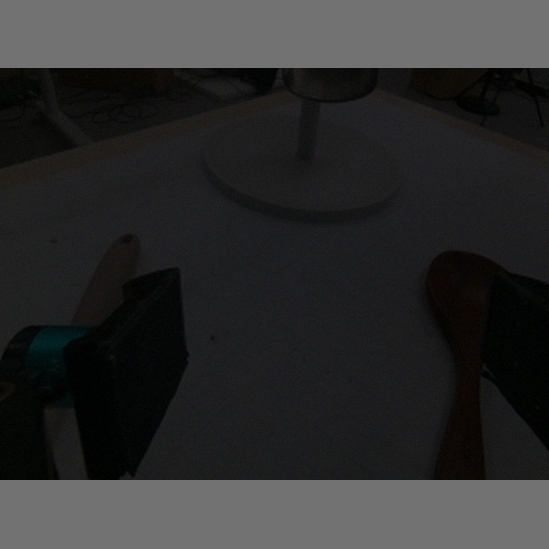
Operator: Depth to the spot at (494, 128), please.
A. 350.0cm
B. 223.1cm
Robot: B
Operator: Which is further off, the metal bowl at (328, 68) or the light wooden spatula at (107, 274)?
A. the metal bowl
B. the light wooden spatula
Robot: A
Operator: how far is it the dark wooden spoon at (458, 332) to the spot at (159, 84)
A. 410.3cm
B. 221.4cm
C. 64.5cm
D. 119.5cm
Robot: B
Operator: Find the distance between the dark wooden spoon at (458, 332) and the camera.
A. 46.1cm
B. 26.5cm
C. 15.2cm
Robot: B
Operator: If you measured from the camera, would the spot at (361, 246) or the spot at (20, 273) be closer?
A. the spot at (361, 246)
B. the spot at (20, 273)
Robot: B
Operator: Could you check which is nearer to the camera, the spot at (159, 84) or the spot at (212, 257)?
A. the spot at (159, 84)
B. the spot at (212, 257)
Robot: B
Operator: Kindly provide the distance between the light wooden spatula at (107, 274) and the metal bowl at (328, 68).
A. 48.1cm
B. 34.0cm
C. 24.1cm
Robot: C
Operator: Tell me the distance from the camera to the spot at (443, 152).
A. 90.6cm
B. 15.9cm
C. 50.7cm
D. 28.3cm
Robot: C
